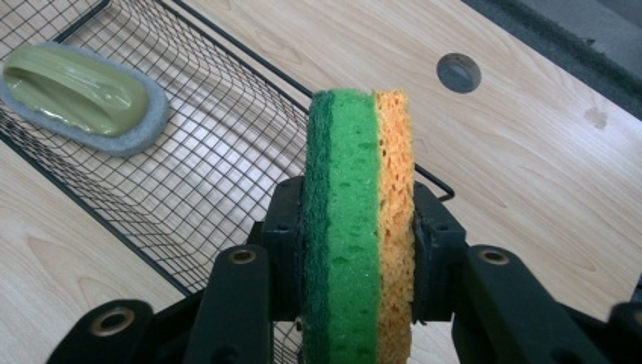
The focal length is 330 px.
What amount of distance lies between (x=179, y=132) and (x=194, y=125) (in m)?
0.015

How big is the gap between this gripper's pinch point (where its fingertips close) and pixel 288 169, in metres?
0.197

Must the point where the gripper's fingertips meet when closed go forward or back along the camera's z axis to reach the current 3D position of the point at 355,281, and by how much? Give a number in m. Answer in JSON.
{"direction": "back", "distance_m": 0.040}

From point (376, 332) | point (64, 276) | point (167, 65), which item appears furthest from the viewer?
point (167, 65)

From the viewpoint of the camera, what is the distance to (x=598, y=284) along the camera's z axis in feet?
0.982

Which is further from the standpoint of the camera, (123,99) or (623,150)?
(623,150)

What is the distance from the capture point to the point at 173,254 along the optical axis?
278 millimetres

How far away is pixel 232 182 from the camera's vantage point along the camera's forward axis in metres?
0.297

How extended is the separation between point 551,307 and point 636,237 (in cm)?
36.9

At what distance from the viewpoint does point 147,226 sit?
0.281 meters

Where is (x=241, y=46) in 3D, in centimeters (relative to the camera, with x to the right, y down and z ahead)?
(-7.0, -12.0, 29.2)

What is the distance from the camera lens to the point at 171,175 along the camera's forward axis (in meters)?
0.295

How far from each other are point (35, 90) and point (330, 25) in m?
0.277

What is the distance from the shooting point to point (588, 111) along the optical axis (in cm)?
34.8

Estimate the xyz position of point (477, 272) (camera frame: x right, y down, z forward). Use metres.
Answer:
(0.032, 0.018, 0.066)

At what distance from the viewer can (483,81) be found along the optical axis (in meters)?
0.348

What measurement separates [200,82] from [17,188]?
0.595 feet

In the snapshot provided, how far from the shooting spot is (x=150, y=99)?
290mm

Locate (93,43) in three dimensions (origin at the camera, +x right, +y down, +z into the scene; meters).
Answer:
(-0.224, -0.136, 0.322)

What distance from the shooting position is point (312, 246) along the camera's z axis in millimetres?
77

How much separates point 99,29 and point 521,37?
1.273 metres

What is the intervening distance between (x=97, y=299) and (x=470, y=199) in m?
0.334

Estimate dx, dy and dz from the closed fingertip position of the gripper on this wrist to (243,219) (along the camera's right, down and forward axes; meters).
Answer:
(-0.077, 0.026, 0.177)

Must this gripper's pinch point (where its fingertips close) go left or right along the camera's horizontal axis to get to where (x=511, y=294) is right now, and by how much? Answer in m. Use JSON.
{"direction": "right", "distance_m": 0.026}

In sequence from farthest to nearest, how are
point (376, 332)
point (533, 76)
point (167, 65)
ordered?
point (533, 76), point (167, 65), point (376, 332)

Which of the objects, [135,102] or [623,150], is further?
[623,150]

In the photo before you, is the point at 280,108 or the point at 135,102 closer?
the point at 135,102
